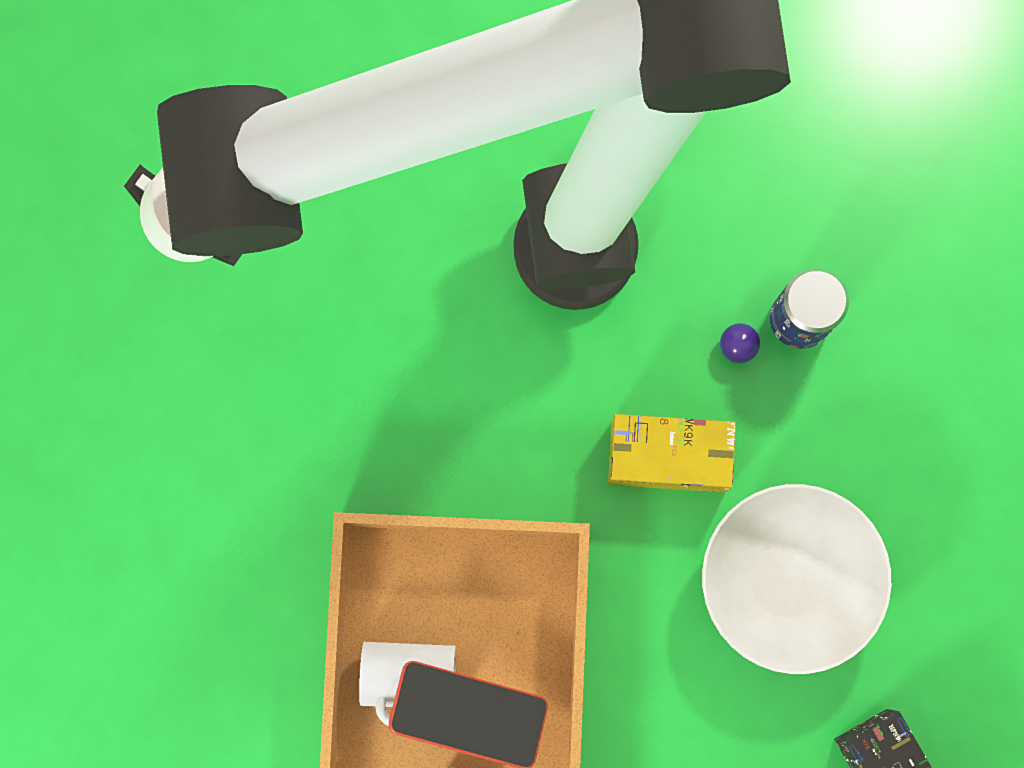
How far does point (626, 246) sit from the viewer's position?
78.47 inches

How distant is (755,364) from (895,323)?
0.156 meters

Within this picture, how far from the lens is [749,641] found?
2063mm

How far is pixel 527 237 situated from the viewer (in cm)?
211.0

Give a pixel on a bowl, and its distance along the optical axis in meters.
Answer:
(796, 579), 2.095 meters

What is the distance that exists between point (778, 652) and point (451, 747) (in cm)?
35.2

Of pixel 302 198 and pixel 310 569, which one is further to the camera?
pixel 310 569

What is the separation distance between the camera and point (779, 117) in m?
2.161

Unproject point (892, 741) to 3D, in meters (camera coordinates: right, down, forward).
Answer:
(0.381, 0.358, 2.006)

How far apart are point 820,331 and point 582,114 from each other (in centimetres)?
36.6

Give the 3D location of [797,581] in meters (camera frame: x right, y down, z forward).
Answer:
(0.299, 0.207, 2.094)

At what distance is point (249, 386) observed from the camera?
6.976 ft

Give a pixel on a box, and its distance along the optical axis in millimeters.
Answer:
(672, 453), 2045 millimeters

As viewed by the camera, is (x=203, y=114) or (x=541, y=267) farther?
(x=541, y=267)

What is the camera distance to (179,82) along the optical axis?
216.8 cm

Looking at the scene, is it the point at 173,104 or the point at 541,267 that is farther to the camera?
the point at 541,267

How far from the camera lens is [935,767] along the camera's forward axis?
6.804 ft

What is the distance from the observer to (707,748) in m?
2.077

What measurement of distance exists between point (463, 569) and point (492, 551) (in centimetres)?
3.6
